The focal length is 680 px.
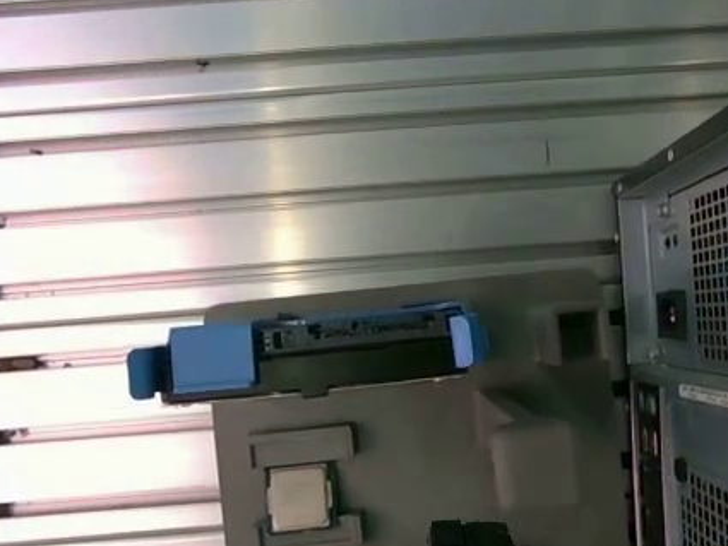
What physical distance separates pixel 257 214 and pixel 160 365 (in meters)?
0.17

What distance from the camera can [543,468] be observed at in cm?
22.5

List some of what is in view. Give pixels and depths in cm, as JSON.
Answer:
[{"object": "disk", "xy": [305, 355], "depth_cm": 22.4}]

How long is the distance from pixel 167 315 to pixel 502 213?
0.641 feet

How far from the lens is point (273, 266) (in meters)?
0.38

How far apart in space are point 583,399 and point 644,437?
39 millimetres

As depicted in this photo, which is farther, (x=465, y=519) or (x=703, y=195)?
(x=465, y=519)

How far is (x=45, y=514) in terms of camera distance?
0.38m

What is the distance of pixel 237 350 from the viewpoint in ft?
0.72

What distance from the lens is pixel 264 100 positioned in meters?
0.39

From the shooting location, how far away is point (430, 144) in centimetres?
38.3

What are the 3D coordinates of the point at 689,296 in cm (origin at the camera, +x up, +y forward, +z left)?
(-1.1, 30.7, -15.3)

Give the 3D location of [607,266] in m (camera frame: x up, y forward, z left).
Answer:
(0.004, 0.372, -0.137)

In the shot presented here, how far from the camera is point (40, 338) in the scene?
38.9 cm

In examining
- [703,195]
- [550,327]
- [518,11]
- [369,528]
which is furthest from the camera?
[518,11]

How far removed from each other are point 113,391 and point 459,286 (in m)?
0.20

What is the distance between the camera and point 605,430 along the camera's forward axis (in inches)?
14.19

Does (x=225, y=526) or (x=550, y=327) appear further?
(x=225, y=526)
